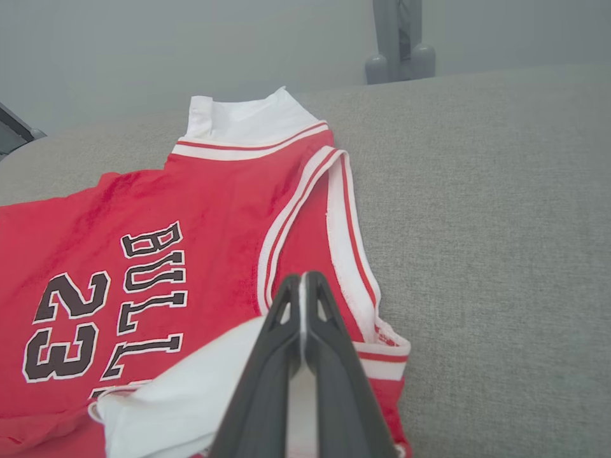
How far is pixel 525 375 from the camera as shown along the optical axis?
0.143 meters

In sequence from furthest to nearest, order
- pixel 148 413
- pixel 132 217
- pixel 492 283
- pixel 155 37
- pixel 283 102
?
pixel 155 37
pixel 283 102
pixel 132 217
pixel 492 283
pixel 148 413

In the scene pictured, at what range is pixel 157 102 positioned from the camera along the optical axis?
28.36 inches

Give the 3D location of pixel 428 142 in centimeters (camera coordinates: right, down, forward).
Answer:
(9.3, -6.6, 24.7)

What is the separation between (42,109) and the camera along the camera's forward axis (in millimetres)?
802

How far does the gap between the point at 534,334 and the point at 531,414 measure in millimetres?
38

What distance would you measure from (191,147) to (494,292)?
0.269m

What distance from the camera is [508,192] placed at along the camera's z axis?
0.661 feet

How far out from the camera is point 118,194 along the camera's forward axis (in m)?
0.299

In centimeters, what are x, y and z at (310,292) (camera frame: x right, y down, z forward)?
(0.1, 1.8, 8.9)

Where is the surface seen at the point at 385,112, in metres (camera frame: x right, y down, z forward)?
(0.070, -0.102, 0.287)

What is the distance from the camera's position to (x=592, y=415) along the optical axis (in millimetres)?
128

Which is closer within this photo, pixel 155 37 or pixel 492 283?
pixel 492 283

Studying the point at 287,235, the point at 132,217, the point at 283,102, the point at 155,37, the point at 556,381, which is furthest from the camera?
the point at 155,37

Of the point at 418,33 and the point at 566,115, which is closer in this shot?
the point at 566,115

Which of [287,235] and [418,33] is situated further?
[418,33]

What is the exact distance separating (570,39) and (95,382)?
71.4cm

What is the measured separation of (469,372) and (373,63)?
541 mm

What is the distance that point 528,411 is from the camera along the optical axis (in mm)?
135

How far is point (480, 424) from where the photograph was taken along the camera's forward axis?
137 mm

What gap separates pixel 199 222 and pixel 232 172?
0.053m

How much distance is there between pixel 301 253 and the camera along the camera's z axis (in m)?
0.212

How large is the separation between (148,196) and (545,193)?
306mm
